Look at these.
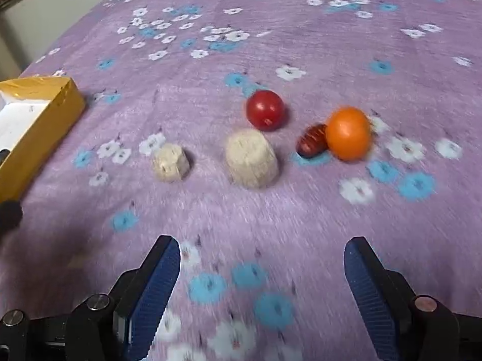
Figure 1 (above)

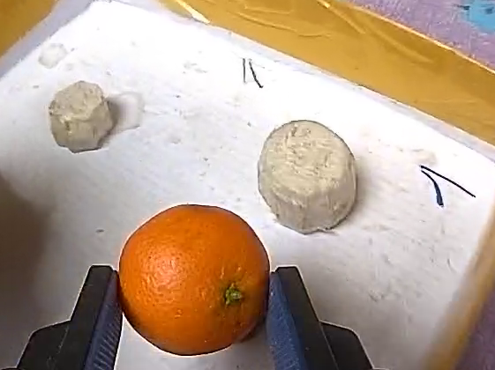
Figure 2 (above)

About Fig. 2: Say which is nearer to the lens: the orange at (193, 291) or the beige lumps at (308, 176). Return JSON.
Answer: {"result": "orange"}
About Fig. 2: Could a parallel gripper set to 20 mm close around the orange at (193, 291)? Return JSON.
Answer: {"result": false}
